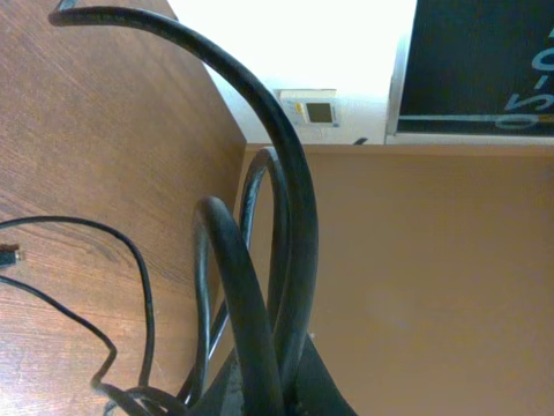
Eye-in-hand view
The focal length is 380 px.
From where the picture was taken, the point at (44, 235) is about 16.2 inches away.
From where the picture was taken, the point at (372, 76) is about 28.8 inches away.
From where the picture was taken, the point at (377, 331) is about 32.3 inches away.
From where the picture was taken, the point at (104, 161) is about 19.5 inches away.
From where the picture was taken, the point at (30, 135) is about 15.2 inches away.
